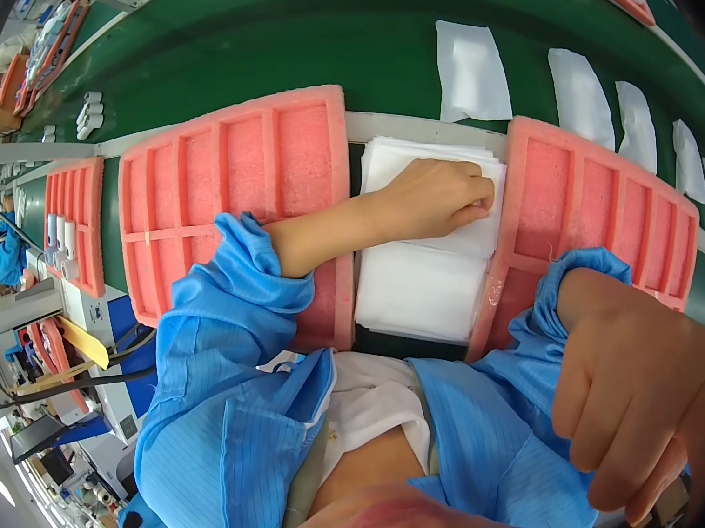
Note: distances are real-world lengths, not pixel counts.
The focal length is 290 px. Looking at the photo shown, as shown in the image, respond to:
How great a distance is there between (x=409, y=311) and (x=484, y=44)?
34.9 centimetres

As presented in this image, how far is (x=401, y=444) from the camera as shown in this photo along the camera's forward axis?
0.669ft

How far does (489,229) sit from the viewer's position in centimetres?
30.0

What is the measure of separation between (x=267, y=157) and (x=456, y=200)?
221mm

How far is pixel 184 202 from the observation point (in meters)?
0.361

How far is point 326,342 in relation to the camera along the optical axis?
34.6cm

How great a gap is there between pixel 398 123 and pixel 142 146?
1.393 feet

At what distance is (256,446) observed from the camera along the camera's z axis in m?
0.142

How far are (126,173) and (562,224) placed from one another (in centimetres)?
68.3

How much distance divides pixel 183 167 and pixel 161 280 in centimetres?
19.6

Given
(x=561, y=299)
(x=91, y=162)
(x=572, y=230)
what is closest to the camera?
(x=561, y=299)

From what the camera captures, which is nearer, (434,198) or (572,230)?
(434,198)

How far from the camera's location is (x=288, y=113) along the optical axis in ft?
1.033

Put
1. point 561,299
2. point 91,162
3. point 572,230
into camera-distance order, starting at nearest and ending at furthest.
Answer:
1. point 561,299
2. point 572,230
3. point 91,162

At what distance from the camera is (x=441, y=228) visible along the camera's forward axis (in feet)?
0.844

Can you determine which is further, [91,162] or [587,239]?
[91,162]

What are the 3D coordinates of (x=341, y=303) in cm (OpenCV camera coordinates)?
(-1.3, 4.7, 33.5)

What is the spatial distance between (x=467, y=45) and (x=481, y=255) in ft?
0.843

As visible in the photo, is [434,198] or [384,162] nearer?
[434,198]

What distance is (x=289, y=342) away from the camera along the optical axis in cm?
34.0

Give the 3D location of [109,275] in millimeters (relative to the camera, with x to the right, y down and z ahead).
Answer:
(-588, 25, 504)

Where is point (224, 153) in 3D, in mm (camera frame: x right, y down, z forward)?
(-170, -150, 334)

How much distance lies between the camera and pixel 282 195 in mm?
337
